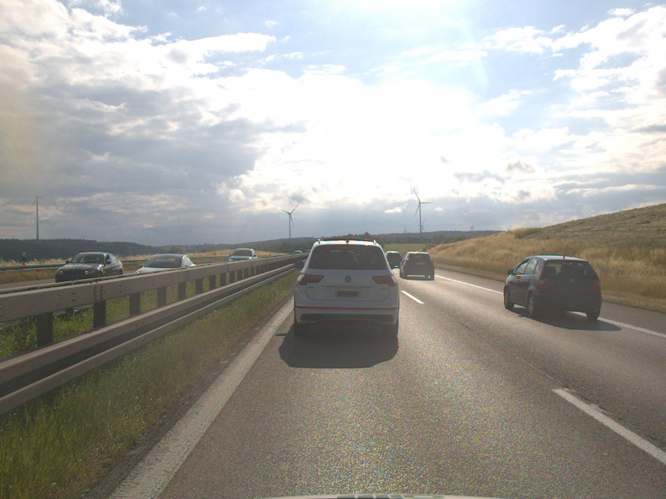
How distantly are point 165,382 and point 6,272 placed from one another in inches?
1178

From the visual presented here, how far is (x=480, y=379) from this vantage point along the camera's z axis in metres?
7.91

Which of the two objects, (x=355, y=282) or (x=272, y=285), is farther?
(x=272, y=285)

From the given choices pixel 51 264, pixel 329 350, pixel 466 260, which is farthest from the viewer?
pixel 466 260

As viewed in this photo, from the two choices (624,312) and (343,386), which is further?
(624,312)

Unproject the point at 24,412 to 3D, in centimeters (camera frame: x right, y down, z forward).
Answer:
(-216, 109, 478)

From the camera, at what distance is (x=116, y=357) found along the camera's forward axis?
656 centimetres

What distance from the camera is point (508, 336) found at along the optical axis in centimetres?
1198

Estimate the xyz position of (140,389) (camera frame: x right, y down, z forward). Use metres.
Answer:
(-1.81, 1.25, 6.38)

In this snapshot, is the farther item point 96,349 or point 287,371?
point 287,371

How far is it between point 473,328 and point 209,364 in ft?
20.4

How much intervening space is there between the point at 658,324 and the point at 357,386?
1015cm

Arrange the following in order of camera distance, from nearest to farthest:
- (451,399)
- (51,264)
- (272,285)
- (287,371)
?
(451,399) → (287,371) → (272,285) → (51,264)

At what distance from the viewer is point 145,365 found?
695 centimetres

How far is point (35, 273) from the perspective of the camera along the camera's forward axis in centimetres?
3696

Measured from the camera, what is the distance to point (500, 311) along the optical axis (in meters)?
17.2

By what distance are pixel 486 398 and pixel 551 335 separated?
590 centimetres

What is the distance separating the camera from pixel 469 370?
863cm

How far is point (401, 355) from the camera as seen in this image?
9.76 meters

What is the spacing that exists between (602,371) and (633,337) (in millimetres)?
4200

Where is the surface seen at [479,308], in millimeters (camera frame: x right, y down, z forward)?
(3936, 1509, 17915)

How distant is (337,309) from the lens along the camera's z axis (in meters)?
10.8

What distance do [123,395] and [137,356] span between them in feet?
3.59
